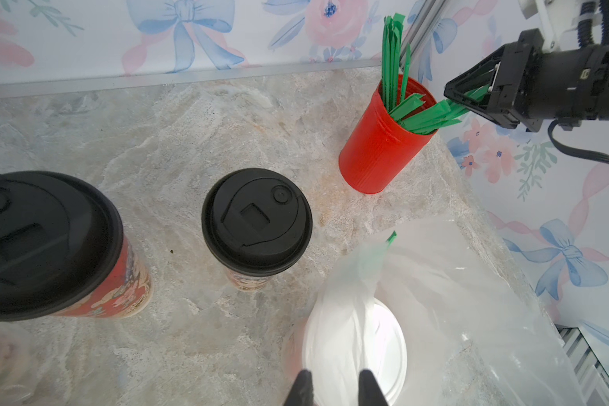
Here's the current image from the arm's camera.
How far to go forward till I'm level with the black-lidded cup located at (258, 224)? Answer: The black-lidded cup located at (258, 224) is 12.3 centimetres ahead.
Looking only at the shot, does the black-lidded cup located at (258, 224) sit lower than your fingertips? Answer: No.
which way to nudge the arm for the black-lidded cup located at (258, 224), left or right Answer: left
